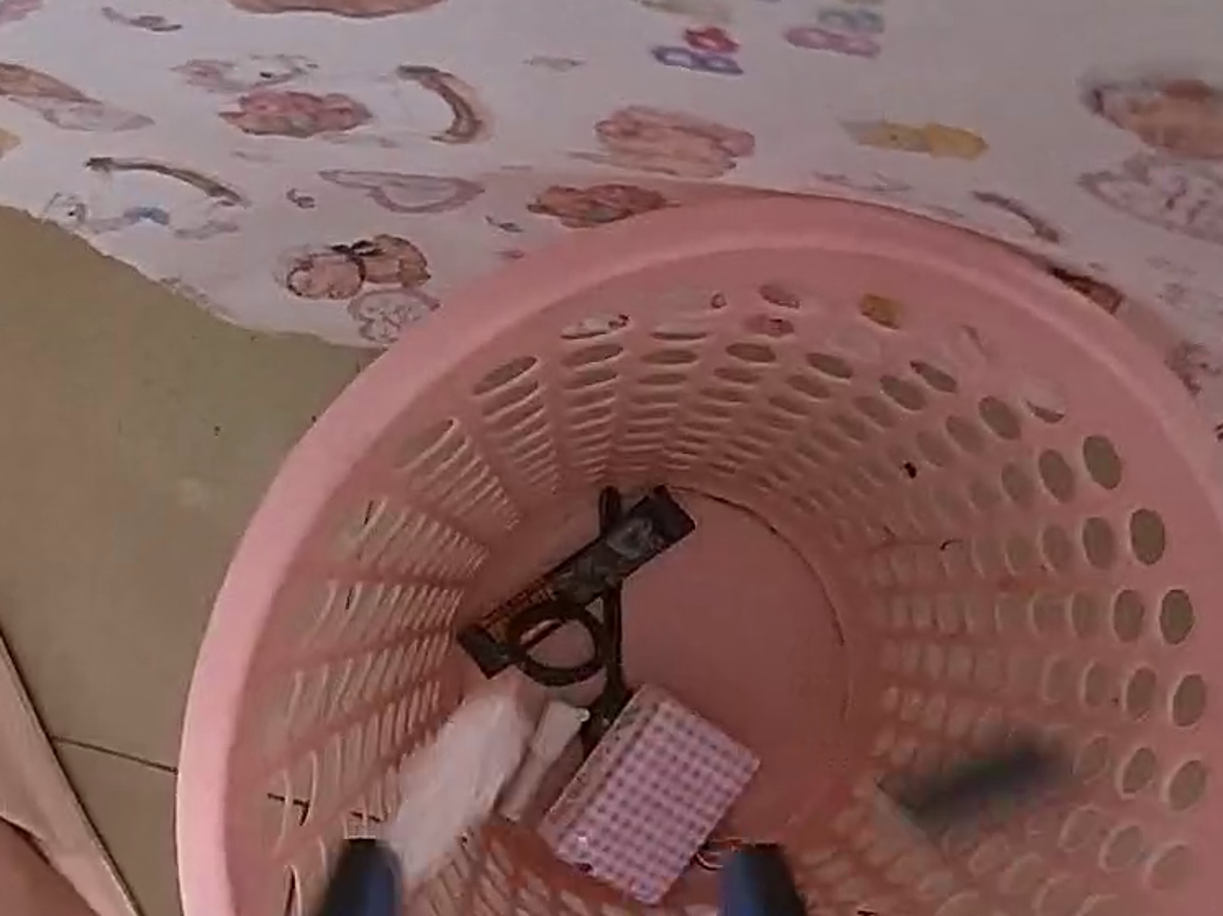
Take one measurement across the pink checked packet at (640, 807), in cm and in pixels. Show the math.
Real size ≈ 7.3 cm
Opposite edges: (590, 875), (707, 719)
Apparent size = √((707 - 590)² + (875 - 719)²) = 195 px
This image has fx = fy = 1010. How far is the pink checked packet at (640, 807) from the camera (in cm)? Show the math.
Distance from the camera = focal length × real size / apparent size = 1010 × 7.3 / 195 = 37.8 cm
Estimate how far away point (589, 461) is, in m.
0.32
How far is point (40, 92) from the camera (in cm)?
12.2
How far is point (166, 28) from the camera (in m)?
0.10
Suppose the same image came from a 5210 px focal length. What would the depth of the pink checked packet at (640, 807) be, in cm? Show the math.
Distance from the camera = focal length × real size / apparent size = 5210 × 7.3 / 195 = 195.0 cm
